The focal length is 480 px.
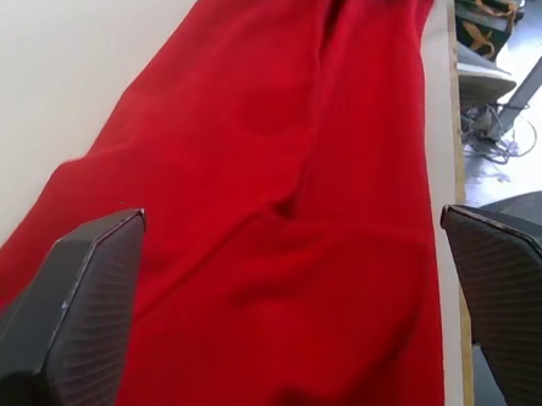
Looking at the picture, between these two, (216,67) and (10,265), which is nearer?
(10,265)

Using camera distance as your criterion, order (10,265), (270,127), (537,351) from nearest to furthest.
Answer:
(537,351), (10,265), (270,127)

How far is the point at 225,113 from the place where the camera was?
21.5cm

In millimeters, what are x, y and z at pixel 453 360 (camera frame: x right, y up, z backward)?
(58, -50, -159)

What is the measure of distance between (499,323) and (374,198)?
115 millimetres

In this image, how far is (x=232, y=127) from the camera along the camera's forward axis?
8.34 inches

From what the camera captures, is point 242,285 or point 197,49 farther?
point 197,49

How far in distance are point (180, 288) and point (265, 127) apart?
0.090 m

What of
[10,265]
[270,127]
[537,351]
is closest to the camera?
[537,351]

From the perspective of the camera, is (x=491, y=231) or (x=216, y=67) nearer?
(x=491, y=231)

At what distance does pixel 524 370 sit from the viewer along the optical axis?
77 mm

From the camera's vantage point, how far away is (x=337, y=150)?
21.4 cm

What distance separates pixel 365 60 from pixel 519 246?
201 mm

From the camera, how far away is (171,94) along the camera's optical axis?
0.716ft

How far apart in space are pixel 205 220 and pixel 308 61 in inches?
4.65

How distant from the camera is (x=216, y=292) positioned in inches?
6.14

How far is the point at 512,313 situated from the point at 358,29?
22.8 centimetres

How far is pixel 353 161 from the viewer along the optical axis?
21.0 centimetres

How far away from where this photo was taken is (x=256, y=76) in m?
0.235

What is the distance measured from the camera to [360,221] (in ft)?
0.610

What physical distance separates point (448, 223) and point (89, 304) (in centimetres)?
7.5

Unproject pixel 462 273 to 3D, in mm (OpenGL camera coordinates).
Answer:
(38, -14, -100)

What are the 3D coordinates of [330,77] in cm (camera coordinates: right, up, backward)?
(2.9, 6.3, -24.2)
